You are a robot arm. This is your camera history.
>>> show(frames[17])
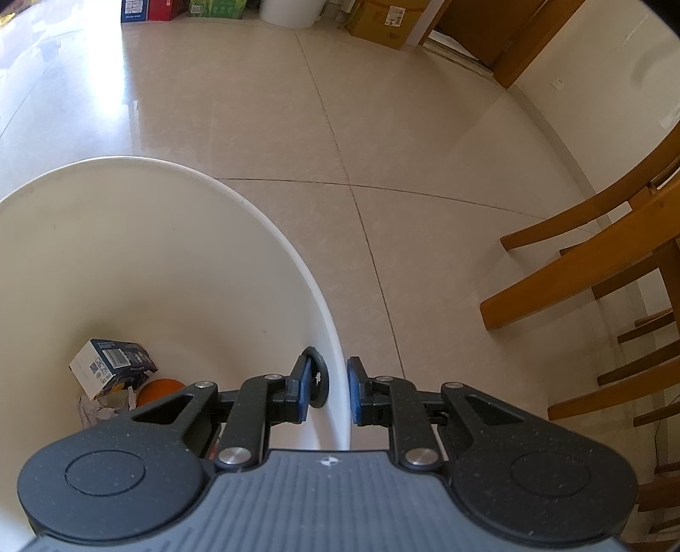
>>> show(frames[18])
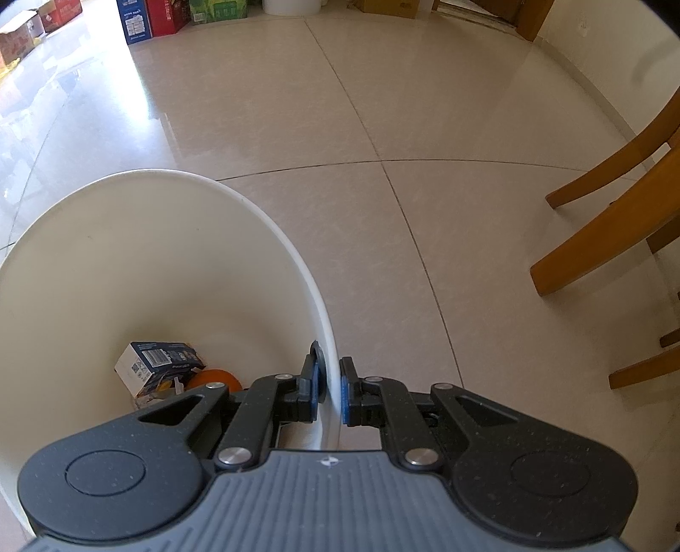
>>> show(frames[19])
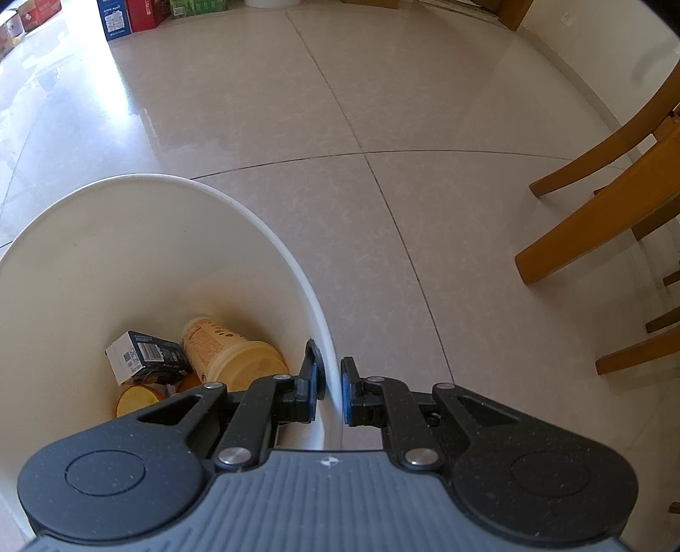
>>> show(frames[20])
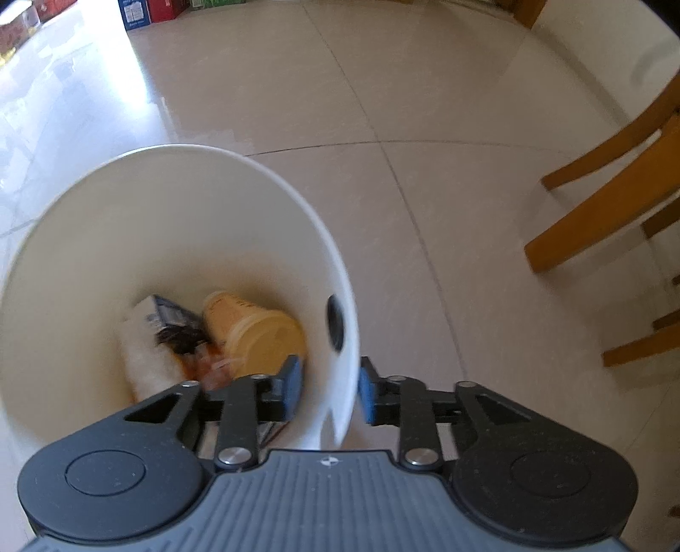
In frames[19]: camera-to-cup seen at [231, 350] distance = 9 in
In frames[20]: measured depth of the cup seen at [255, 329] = 10 in
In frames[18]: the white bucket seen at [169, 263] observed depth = 8 in
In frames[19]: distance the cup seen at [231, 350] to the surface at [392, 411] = 7 in
